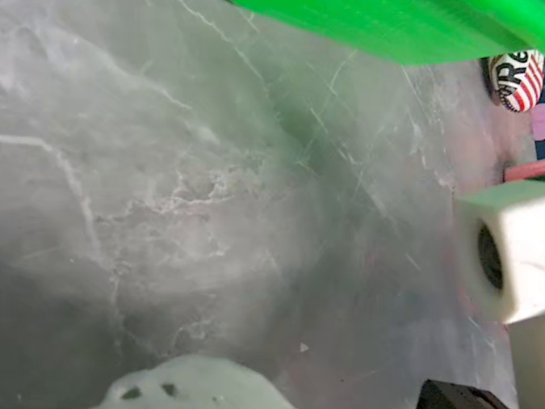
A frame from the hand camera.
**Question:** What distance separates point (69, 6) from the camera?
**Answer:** 168mm

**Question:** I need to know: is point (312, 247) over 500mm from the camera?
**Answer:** no

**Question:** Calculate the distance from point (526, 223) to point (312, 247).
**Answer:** 125mm

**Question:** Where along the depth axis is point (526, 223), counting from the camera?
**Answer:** 127mm

